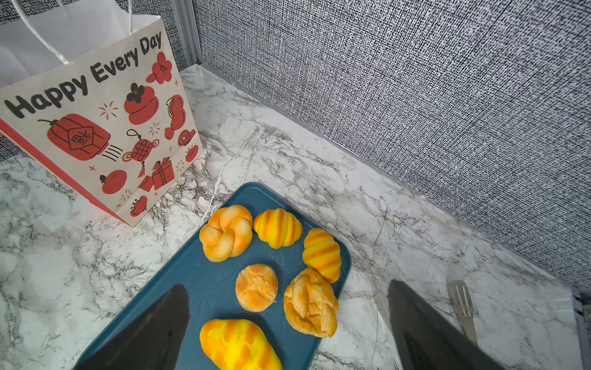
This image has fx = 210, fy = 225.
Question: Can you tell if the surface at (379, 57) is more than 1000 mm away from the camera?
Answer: no

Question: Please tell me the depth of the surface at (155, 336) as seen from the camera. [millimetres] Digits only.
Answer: 74

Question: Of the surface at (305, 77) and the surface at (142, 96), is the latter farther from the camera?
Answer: no

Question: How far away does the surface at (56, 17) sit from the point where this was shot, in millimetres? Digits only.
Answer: 254

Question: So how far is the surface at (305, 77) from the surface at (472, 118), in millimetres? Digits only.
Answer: 370

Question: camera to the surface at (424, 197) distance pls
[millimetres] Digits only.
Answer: 516

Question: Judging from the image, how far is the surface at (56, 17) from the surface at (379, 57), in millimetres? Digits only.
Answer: 506

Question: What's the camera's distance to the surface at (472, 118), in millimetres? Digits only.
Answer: 397

